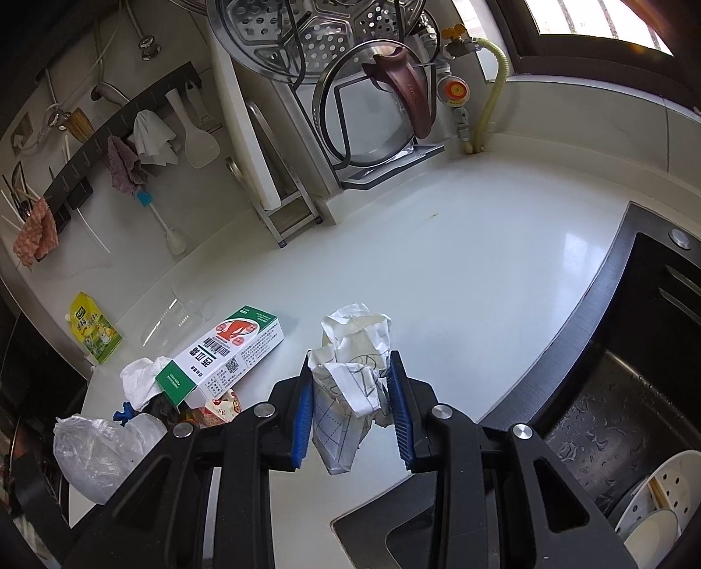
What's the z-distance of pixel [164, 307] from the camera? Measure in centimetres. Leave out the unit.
49.2
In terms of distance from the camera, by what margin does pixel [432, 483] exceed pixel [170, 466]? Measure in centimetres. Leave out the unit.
7.1
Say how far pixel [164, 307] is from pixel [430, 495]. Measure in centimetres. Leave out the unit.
60.2
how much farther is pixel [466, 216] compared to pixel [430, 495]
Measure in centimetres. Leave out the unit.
16.9
